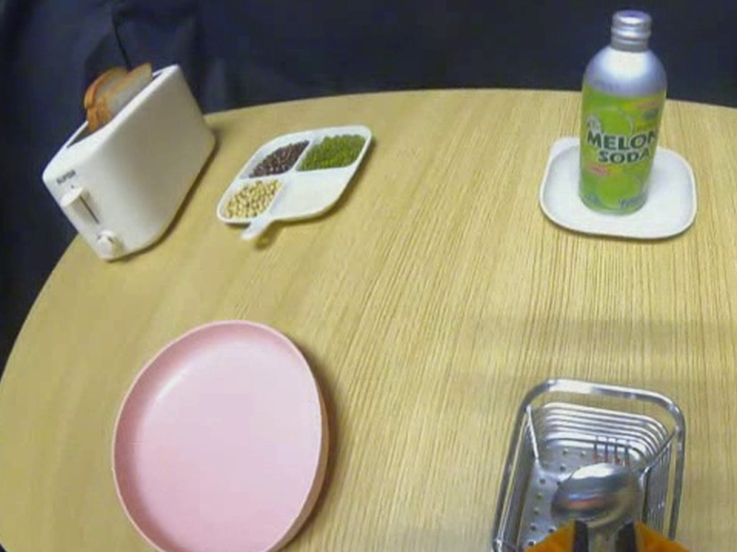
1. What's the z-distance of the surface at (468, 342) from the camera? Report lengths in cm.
35.8
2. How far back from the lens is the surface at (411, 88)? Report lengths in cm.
74.1
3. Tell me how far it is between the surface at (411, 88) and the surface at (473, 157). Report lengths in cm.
30.2
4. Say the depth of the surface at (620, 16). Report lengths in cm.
26.8
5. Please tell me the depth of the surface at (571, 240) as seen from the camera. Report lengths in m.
0.393
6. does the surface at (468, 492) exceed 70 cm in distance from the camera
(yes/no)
No.
